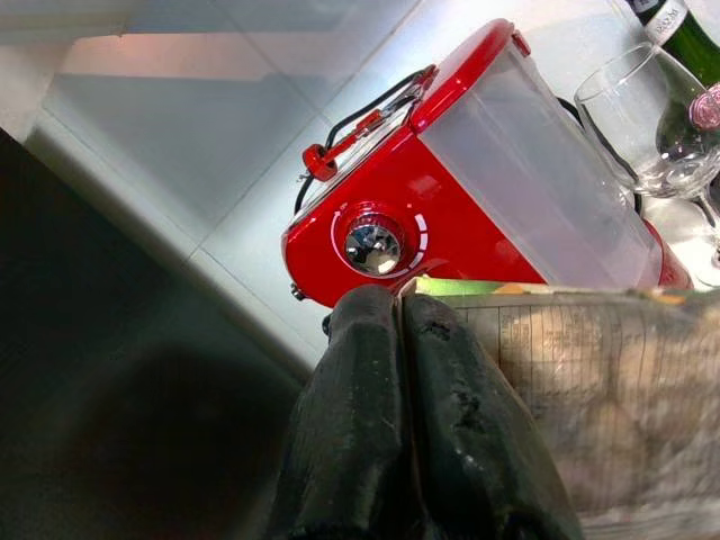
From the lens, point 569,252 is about 32.9 centimetres away.
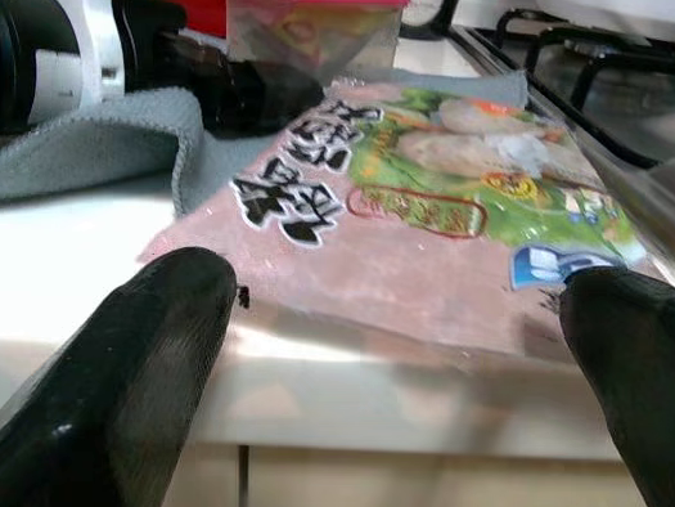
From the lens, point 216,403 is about 12.7 centimetres away.
